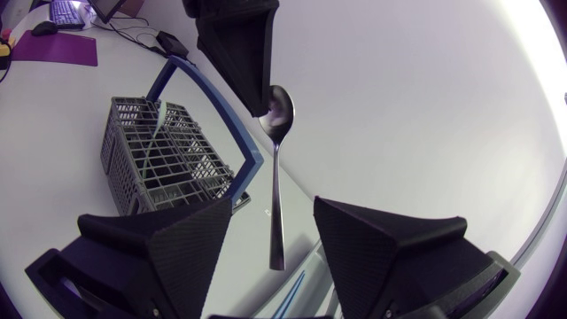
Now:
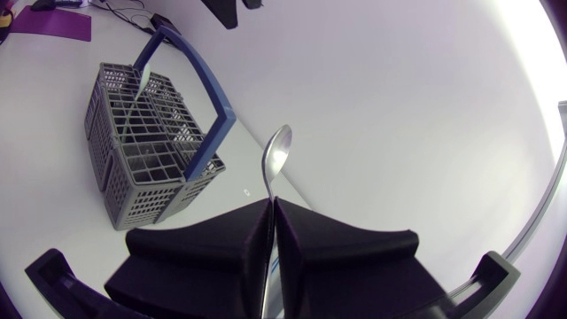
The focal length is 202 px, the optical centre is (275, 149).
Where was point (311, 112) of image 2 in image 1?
[326, 125]
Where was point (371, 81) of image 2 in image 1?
[384, 91]
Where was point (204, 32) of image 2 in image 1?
hidden
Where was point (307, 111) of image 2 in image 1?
[323, 125]
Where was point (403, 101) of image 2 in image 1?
[416, 109]
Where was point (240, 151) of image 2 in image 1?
hidden
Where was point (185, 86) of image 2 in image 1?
[198, 106]
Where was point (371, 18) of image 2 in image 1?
[379, 25]
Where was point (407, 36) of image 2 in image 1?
[416, 42]
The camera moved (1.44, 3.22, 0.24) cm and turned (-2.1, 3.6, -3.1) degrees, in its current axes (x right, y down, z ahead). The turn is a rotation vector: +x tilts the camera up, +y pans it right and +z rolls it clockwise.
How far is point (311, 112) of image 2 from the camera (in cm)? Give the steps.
Same point in image 1: (326, 125)
Lens distortion: small
Corrected for the turn = (326, 125) rotated by (2.1, -3.6, 3.1) degrees = (314, 120)
Disparity in y = 120 - 112 = 8 px, too small to triangulate
Depth by eye ~ 68.9 cm
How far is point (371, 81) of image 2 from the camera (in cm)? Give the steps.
Same point in image 1: (384, 91)
Lens distortion: too large to triangulate
Depth by eye ~ 60.1 cm
